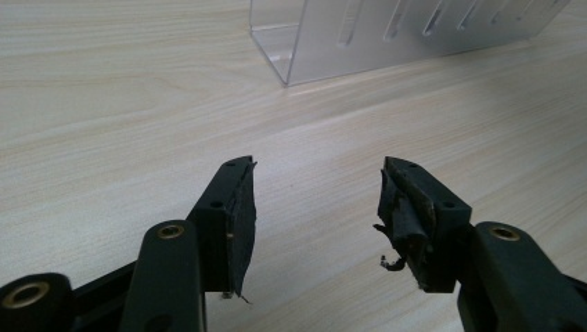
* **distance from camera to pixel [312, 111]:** 7.7 in.
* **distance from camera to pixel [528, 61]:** 11.5 in.
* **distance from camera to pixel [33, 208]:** 5.1 in.
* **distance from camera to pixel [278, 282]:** 5.2 in.
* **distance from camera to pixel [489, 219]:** 7.0 in.
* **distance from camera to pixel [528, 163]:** 8.3 in.
